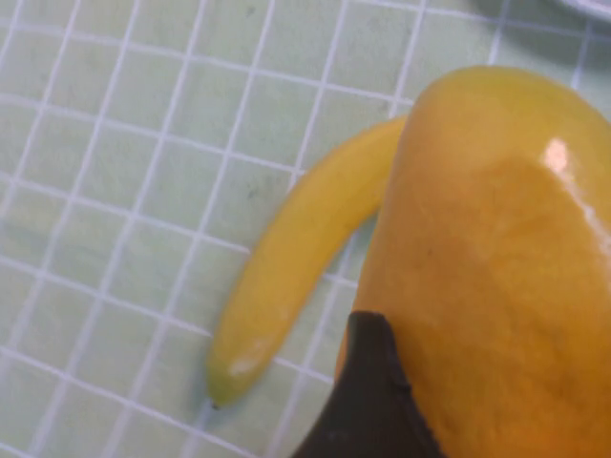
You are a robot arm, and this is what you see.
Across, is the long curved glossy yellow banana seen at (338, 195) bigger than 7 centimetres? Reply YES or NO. NO
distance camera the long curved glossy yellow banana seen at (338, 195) 10.2 inches
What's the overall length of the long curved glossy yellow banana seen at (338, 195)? 5.9 inches
